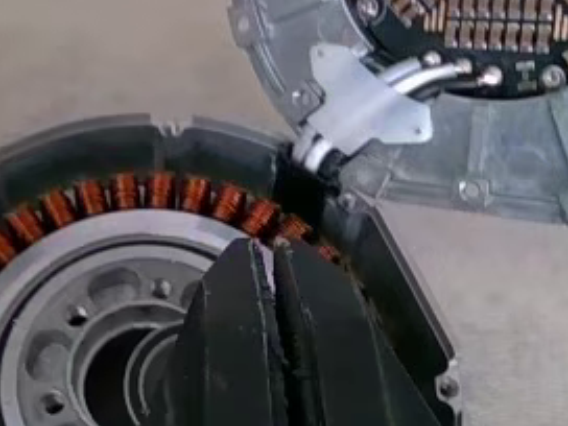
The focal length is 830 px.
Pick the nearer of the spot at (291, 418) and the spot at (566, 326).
spot at (291, 418)
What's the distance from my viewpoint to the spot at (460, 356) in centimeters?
14.3
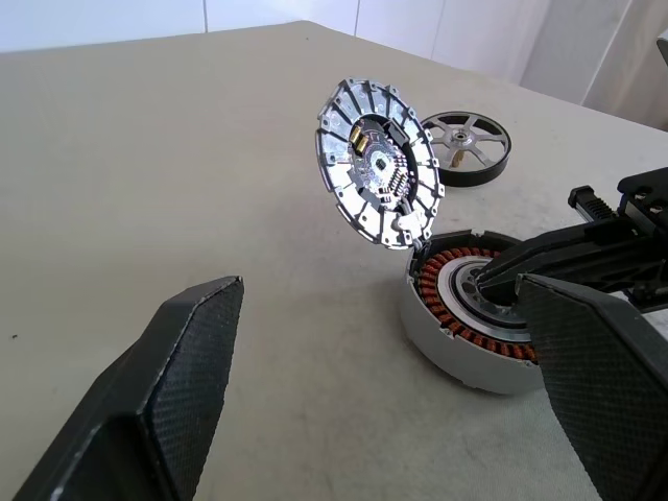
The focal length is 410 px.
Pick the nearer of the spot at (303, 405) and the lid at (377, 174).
spot at (303, 405)
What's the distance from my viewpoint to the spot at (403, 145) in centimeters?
20.9
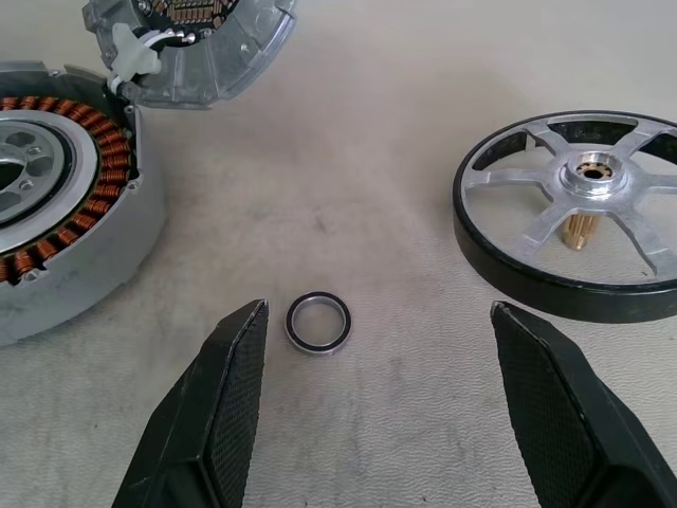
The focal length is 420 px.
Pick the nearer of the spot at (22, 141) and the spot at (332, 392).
spot at (332, 392)
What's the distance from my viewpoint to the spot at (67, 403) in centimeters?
11.5
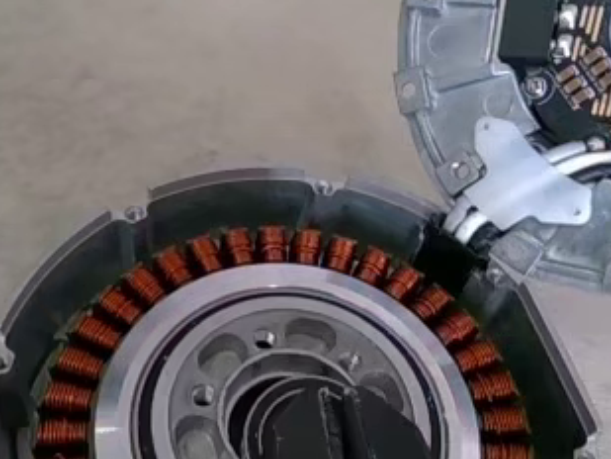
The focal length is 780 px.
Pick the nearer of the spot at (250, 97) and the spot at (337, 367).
spot at (337, 367)
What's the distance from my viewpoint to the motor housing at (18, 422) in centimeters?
10.8
